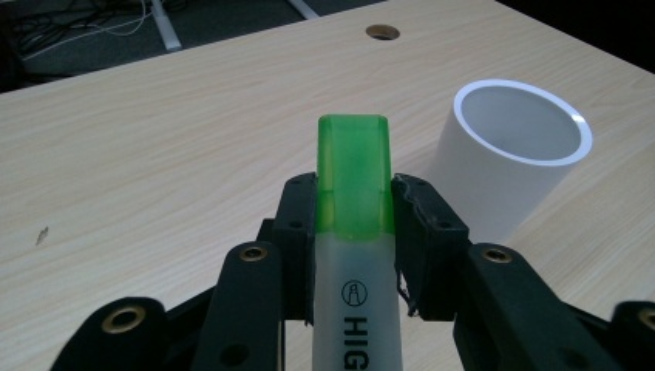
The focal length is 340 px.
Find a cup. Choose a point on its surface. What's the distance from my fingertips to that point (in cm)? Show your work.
Where the fingertips would meet: pixel (356, 207), depth ≈ 11.4 cm
Cup: pixel (504, 155), depth ≈ 19.4 cm
Forward = object depth - fingertip depth = 19.4 - 11.4 = 8.0 cm
Right of the fingertips ≈ 9.3 cm
Down from the fingertips ≈ -2.5 cm
Distance = √(forward² + right² + down²) = √(8.0² + 9.3² + (-2.5)²) = 12.5 cm
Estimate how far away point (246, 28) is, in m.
1.78
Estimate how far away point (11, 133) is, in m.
0.32
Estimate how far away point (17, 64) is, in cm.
150.9
